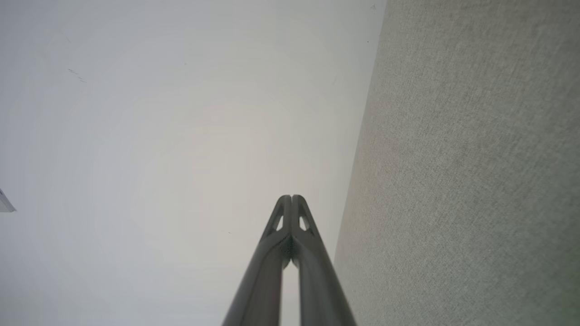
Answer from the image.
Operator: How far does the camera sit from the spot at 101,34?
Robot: Somewhere near 43.1 centimetres.
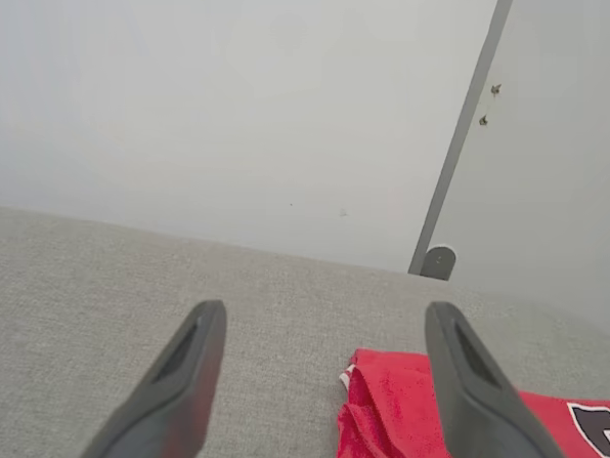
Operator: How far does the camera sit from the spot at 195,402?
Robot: Somewhere near 8.9 centimetres.
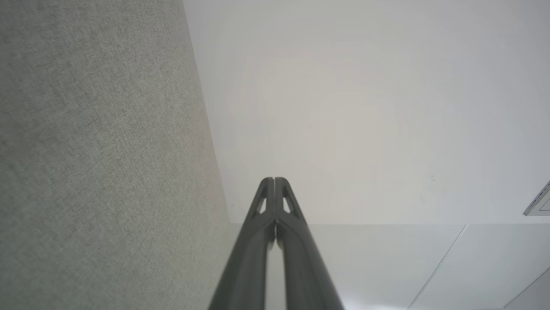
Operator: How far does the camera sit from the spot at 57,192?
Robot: Somewhere near 12.7 centimetres.
